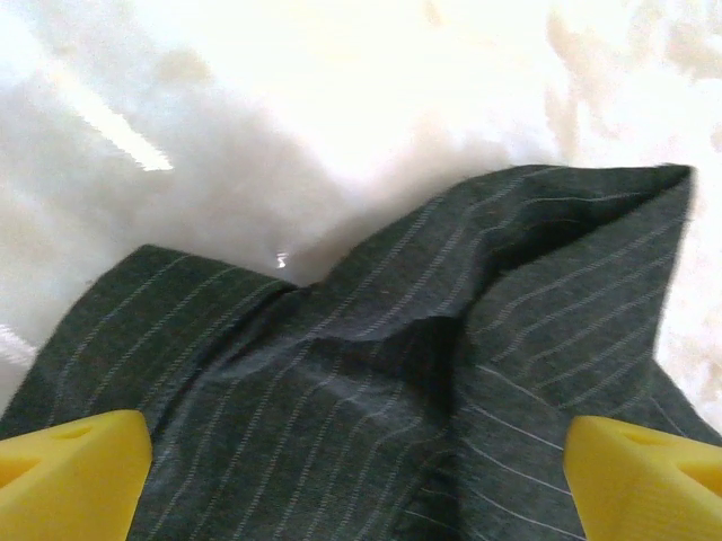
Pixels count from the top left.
The depth of the spot at pixel x=237, y=417 is 13.1 cm.
Comparing the spot at pixel x=590, y=327 and the spot at pixel x=270, y=295, the more distant object is the spot at pixel x=590, y=327.
The spot at pixel x=129, y=125 appears at a camera distance of 12.1 cm.
The spot at pixel x=318, y=442 has a depth from the camera of 13.9 cm.
From the lens, the spot at pixel x=178, y=203 is about 12.8 cm away.
A string stretched from the spot at pixel x=578, y=209 to the spot at pixel x=178, y=203 would measure 12.3 cm.
From the viewpoint of this photo, the spot at pixel x=578, y=209 is 14.1 cm away.
The real-world distance between the spot at pixel x=270, y=295 and the spot at pixel x=318, y=442 is approximately 5.2 cm.
